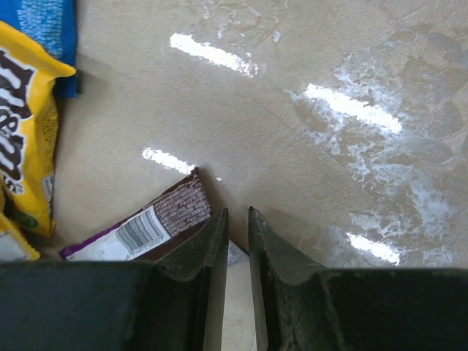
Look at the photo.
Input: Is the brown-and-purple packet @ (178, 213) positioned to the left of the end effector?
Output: yep
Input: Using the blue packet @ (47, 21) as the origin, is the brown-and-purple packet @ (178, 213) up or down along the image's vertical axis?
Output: down
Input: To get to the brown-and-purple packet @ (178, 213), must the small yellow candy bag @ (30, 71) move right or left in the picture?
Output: right
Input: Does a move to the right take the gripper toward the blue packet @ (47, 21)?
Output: nope
